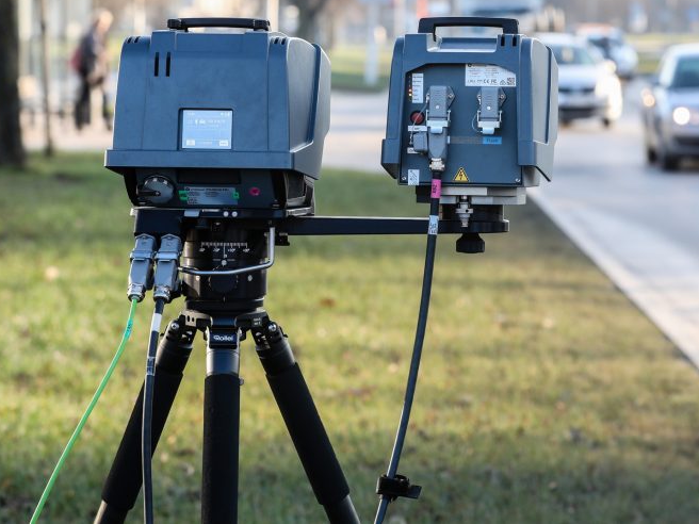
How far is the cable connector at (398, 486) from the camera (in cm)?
330.7
